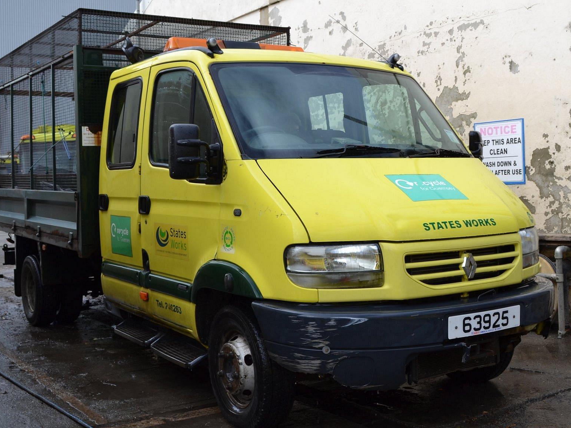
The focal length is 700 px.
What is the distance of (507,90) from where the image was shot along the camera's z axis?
7414 millimetres

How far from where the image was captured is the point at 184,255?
15.0ft

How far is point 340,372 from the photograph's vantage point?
140 inches

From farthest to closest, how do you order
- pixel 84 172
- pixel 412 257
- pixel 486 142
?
pixel 486 142
pixel 84 172
pixel 412 257

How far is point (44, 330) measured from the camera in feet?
24.0

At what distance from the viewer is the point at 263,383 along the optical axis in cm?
386

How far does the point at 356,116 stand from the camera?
4581 millimetres

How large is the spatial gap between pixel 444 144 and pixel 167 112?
1.92 meters

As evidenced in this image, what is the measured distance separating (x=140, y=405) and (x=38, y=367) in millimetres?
1493

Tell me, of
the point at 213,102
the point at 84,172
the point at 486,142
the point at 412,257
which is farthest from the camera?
the point at 486,142

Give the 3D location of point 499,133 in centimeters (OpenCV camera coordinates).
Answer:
(231, -87, 751)

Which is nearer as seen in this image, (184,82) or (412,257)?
(412,257)

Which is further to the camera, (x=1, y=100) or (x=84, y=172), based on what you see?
(x=1, y=100)

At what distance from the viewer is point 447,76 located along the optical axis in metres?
8.07

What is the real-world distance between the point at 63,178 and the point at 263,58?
8.61ft

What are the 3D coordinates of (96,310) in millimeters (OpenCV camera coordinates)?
(-2299, 1174, 8572)

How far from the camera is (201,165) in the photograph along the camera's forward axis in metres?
4.42

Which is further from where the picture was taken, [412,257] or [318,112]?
[318,112]

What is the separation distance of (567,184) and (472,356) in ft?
12.2

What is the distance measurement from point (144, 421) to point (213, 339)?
2.40ft

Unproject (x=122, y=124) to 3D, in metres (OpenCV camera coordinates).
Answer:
(-1.27, -0.70, 5.50)

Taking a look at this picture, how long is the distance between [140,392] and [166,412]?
544 millimetres

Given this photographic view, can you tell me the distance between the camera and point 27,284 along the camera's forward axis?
7585 millimetres
